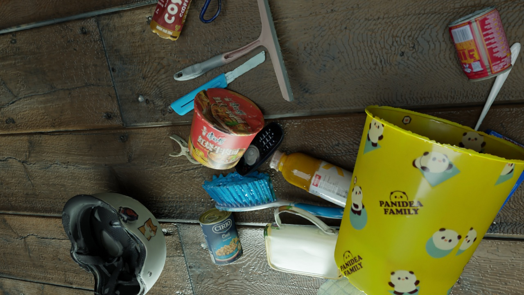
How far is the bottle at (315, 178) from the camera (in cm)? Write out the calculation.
Edges: (271, 157), (348, 190)
Physical size parallel to the image plane ≈ 16.1 cm
Size in the image = √((348 - 271)² + (190 - 157)²) = 84 px
Focal length ≈ 380 px
Depth = focal length × physical size / size in the image = 380 × 16.1 / 84 = 72.8 cm
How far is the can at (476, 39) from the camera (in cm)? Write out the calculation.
Edges: (470, 13), (492, 77)
Physical size parallel to the image plane ≈ 10.0 cm
Size in the image = √((492 - 470)² + (77 - 13)²) = 68 px
Depth = focal length × physical size / size in the image = 380 × 10.0 / 68 = 55.9 cm
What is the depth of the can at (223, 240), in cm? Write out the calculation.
Edges: (212, 208), (229, 263)
Physical size parallel to the image plane ≈ 13.0 cm
Size in the image = √((229 - 212)² + (263 - 208)²) = 58 px
Depth = focal length × physical size / size in the image = 380 × 13.0 / 58 = 85.2 cm
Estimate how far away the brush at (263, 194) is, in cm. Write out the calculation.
Edges: (213, 200), (343, 209)
Physical size parallel to the image plane ≈ 26.7 cm
Size in the image = √((343 - 213)² + (209 - 200)²) = 130 px
Depth = focal length × physical size / size in the image = 380 × 26.7 / 130 = 78.0 cm
